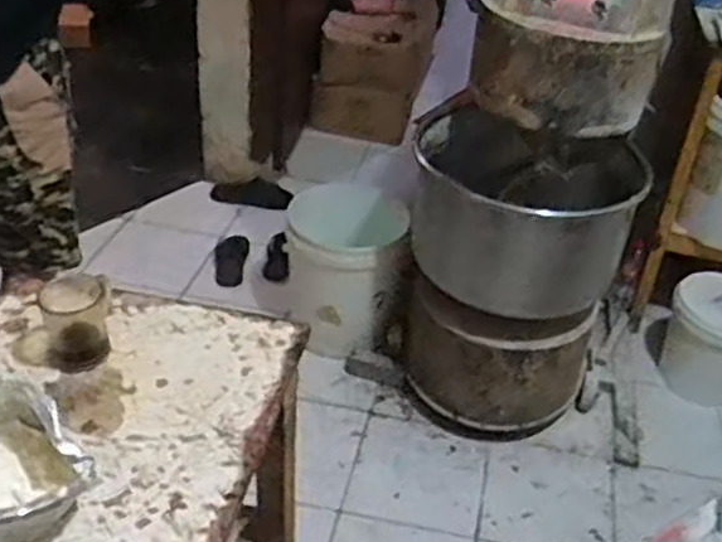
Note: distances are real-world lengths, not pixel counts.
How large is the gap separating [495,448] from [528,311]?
1.081ft

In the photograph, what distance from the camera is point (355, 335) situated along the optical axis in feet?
6.803

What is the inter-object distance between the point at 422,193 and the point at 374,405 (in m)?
0.554

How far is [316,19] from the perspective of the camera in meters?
2.813

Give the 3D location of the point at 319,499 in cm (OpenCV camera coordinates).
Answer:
(-8.4, 48.3, 177.2)

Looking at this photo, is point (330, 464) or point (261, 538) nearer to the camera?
point (261, 538)

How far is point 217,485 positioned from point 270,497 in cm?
24.1

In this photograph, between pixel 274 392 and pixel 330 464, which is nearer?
pixel 274 392

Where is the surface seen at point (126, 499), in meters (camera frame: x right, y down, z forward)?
(-0.227, 0.224, 0.845)

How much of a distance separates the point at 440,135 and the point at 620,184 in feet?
1.416

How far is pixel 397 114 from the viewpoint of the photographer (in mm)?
2899

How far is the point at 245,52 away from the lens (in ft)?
8.125

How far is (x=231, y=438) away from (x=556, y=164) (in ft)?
3.442

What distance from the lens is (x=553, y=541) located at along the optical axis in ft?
5.624

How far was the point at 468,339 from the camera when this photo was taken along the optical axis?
1774mm

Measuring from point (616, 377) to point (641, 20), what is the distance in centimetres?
95.3

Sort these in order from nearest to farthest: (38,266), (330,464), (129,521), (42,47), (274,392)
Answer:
1. (129,521)
2. (274,392)
3. (42,47)
4. (38,266)
5. (330,464)

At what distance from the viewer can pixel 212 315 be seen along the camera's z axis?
106.2 cm

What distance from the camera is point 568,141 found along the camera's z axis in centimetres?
165.7

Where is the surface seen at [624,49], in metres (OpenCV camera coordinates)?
(0.501, -0.422, 1.490)

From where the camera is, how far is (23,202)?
152.1 cm

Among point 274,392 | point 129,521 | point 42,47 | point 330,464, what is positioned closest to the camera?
point 129,521

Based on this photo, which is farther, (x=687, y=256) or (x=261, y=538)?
(x=687, y=256)
